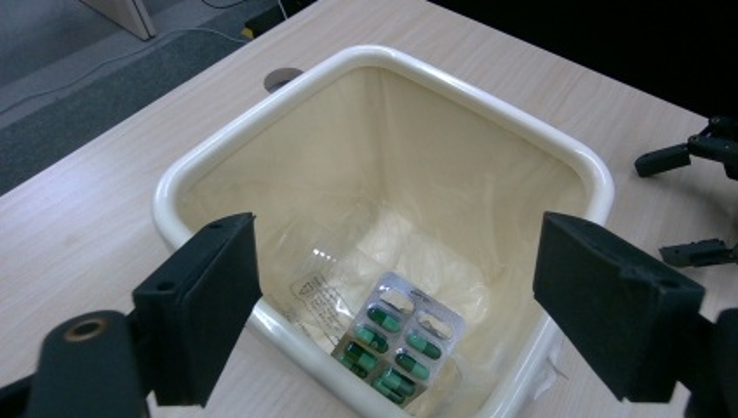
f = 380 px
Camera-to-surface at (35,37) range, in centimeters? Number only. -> 144.9
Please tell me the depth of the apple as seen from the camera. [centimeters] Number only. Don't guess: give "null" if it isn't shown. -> null
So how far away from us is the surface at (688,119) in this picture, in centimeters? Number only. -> 41.3
